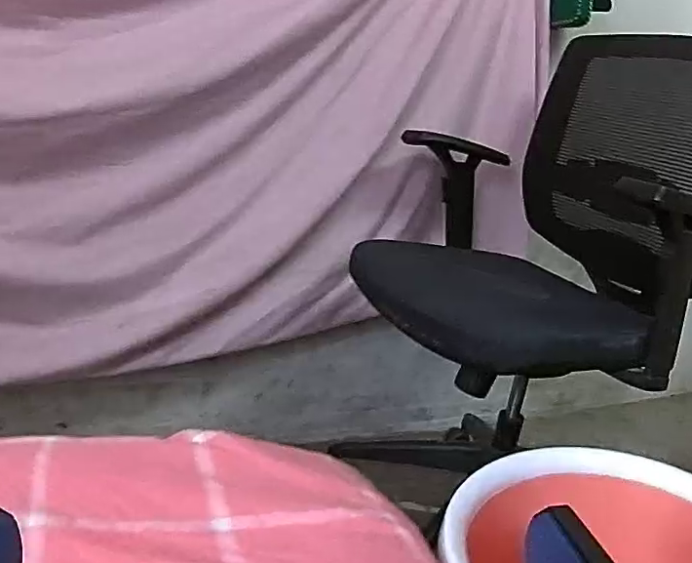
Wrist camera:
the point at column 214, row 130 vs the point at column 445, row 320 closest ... The point at column 445, row 320.
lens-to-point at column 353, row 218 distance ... 112.5 centimeters.
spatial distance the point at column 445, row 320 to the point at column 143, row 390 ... 67.4 centimeters.
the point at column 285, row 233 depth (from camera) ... 106.5 centimeters.
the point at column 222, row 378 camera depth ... 118.8 centimeters.
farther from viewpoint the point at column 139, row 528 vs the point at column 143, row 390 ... The point at column 143, row 390.
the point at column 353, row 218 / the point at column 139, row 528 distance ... 88.7 centimeters.
